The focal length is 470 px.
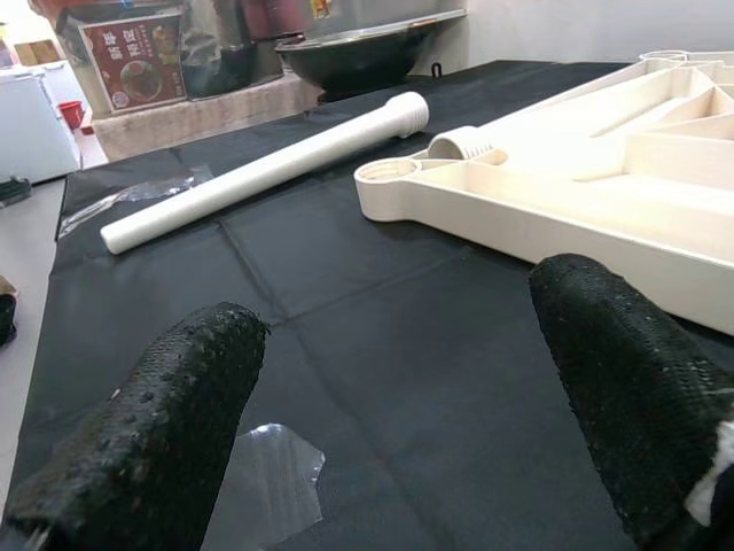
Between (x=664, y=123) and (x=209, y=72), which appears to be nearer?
(x=664, y=123)

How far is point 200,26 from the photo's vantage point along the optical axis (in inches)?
44.26

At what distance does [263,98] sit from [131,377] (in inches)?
48.98

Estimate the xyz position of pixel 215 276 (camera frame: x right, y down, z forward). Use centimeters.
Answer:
(-11.8, 0.1, 35.3)

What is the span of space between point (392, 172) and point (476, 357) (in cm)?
21.6

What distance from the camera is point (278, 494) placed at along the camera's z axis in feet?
0.618

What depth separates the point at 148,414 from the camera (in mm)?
63

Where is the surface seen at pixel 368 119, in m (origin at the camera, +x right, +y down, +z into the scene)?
(-0.003, -0.179, 0.540)

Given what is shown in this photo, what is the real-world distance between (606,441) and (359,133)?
492 millimetres

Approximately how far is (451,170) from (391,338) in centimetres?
16.8

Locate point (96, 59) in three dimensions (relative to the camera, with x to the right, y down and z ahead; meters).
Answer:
(-0.632, -0.495, 1.070)

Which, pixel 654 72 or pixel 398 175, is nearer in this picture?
pixel 398 175

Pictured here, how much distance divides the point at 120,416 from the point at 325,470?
0.148m

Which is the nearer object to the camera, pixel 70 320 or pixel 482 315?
pixel 482 315

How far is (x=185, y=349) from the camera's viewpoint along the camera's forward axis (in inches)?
2.98

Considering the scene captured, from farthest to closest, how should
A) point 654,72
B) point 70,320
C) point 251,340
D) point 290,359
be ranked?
point 654,72 > point 70,320 > point 290,359 > point 251,340

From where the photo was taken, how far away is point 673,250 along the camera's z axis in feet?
0.738

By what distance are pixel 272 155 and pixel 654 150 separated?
35.1 centimetres

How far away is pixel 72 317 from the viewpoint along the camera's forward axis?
334 mm

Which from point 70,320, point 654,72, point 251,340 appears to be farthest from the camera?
point 654,72

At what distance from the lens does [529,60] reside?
2.914 ft

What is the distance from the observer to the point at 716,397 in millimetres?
58

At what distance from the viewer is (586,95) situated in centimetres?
48.4
